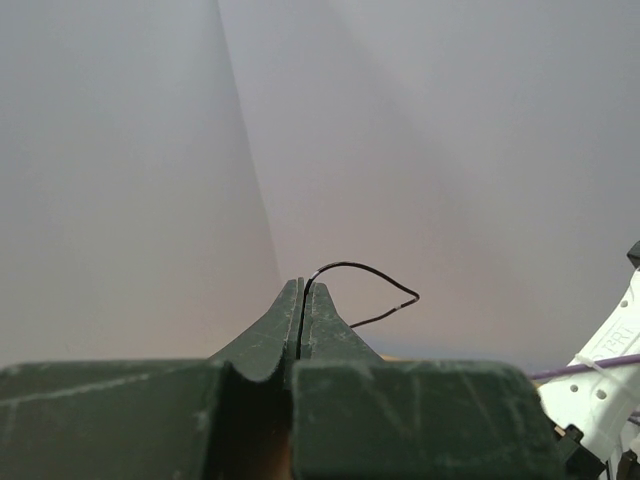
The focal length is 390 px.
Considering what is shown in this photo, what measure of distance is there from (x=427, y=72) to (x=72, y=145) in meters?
0.608

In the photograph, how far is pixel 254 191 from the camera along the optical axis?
969 mm

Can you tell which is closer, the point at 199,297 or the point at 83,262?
the point at 83,262

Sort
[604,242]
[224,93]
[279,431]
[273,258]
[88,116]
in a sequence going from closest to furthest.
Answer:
[279,431] < [88,116] < [604,242] < [224,93] < [273,258]

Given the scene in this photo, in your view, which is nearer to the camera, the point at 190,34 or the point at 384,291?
the point at 190,34

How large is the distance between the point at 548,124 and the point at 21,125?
80.1 cm

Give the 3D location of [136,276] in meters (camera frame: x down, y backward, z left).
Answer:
(0.055, -0.698, 0.334)

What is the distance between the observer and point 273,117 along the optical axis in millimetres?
894

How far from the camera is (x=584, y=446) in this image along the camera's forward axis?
1.120ft

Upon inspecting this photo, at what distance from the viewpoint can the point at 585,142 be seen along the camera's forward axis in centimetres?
63.3

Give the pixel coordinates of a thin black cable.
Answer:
[365,267]

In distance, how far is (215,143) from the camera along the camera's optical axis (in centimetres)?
85.3

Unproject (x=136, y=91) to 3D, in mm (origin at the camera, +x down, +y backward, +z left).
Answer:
(-273, -686, 329)

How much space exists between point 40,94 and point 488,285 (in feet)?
2.734

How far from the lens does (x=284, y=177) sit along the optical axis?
3.077 ft

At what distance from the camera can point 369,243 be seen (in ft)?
2.932

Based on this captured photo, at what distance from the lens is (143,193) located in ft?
2.314

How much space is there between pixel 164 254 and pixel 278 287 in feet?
1.266
